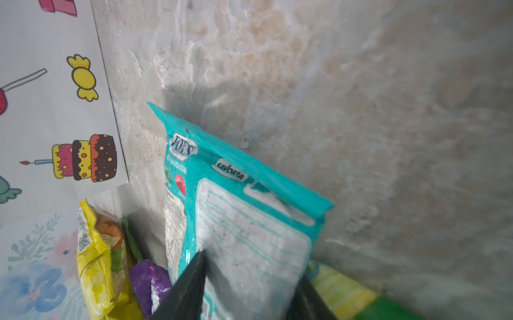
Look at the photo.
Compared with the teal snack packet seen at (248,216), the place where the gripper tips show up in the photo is lower.
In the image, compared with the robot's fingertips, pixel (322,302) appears lower.
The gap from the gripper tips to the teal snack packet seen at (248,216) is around 3.6 centimeters.
